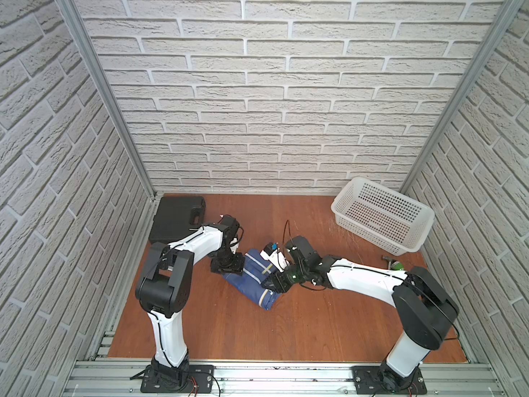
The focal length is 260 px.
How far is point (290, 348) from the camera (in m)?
0.82
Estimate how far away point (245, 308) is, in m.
0.89
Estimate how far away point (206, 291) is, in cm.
93.3
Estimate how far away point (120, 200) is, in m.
1.00
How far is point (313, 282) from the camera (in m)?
0.67
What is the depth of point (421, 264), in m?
1.01
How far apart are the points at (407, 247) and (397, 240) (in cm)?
14.1
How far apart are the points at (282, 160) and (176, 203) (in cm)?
49.4
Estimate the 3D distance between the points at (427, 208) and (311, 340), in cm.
69.3
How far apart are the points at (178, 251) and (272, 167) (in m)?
0.71
